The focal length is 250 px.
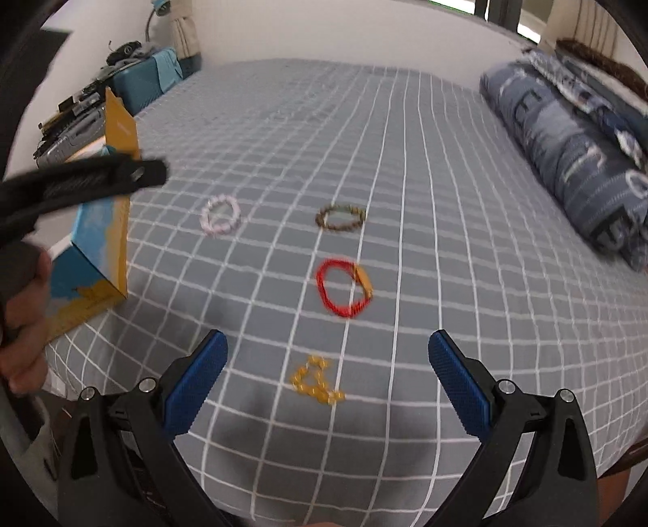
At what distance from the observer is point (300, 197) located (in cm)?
34.8

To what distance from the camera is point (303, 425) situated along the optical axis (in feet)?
0.581

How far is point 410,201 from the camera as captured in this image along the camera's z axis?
0.360 meters

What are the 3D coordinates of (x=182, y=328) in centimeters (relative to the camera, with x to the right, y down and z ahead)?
(-15.5, 6.7, 22.4)

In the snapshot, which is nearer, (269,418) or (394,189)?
(269,418)

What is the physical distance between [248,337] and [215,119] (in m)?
0.634

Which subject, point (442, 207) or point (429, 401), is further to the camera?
point (442, 207)

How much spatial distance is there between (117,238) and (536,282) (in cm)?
60.4

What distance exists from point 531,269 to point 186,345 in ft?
1.504

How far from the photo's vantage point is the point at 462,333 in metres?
0.235

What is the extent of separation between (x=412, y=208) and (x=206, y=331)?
1.031 feet

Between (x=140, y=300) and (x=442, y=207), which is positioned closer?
(x=140, y=300)

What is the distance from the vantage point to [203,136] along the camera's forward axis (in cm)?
49.4

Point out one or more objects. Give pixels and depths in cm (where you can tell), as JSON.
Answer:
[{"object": "pink bead bracelet", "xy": [222, 219]}, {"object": "bed sheet", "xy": [425, 170], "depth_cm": 43.1}, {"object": "red cord bracelet", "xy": [344, 288]}]

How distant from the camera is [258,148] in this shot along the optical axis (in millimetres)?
446

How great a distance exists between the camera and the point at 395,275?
0.275m

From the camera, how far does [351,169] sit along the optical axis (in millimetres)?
408

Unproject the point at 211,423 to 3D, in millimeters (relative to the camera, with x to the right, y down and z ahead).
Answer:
(-104, 139, 168)
